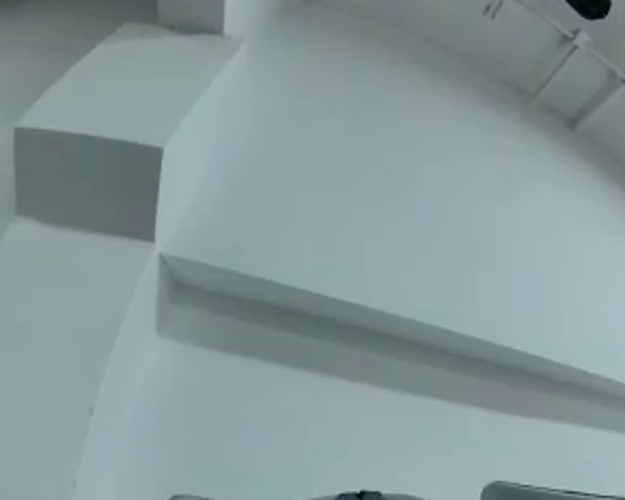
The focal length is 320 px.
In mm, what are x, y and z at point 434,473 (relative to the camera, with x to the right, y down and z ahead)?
(316, 572, 672)

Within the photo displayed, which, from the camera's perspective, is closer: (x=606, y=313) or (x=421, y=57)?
(x=606, y=313)

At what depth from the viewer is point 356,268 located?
0.768m

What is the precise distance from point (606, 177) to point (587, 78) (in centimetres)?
54.7

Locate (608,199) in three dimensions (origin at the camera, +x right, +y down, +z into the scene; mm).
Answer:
(1470, -354, 1311)

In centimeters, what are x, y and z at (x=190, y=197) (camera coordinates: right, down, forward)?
(-29.3, -13.4, 79.6)

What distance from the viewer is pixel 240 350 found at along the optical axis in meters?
0.774

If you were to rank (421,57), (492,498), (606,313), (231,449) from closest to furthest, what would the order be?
(492,498) < (231,449) < (606,313) < (421,57)

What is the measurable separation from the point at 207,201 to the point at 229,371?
0.414 m

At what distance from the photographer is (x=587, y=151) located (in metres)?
1.510

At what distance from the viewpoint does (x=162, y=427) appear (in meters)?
0.644

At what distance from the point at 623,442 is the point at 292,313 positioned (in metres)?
1.414

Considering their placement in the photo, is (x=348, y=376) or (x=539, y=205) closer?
(x=348, y=376)

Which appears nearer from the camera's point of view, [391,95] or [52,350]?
[52,350]

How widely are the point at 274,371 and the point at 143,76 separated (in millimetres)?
791

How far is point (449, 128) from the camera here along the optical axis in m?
1.191

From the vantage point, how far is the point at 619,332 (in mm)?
858

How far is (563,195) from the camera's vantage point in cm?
117.8

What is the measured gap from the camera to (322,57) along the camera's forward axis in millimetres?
1274

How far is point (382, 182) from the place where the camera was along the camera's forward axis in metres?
0.945

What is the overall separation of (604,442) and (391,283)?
108.8 centimetres

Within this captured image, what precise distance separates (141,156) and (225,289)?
1.172 feet

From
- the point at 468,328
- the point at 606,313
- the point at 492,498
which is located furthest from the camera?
the point at 606,313
